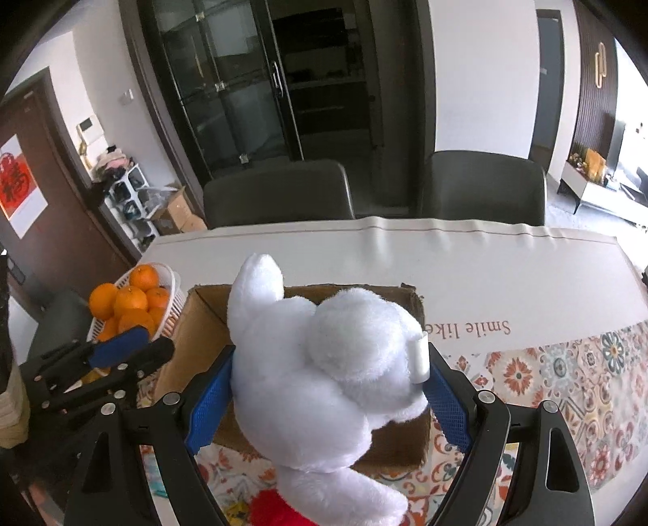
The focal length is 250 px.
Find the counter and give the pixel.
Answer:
[405,259]

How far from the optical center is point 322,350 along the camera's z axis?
0.086 meters

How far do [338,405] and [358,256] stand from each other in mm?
382

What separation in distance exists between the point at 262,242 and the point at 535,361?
55.6cm

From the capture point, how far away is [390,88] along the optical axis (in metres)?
1.030

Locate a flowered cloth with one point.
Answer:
[567,384]

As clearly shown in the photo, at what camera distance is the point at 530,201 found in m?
0.462

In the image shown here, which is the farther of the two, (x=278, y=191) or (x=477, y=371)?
(x=278, y=191)

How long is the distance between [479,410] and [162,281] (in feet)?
1.765

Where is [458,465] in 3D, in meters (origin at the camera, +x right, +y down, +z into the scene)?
(0.158, 0.226, 0.208)

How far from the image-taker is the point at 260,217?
0.558 m

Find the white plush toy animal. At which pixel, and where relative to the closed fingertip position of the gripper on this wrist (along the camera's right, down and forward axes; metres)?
(324, 372), offset (-0.002, -0.003, -0.043)

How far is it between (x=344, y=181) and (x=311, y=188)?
72mm

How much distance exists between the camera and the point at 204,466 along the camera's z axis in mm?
244

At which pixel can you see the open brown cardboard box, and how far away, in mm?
(202, 323), 259 mm

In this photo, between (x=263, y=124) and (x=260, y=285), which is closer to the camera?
(x=260, y=285)

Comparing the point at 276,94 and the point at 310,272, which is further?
the point at 276,94

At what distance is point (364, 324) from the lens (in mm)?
83

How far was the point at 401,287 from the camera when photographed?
0.679ft

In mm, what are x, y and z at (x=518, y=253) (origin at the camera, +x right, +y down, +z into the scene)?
(380, -52, 391)

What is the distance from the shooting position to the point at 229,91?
1.007 m
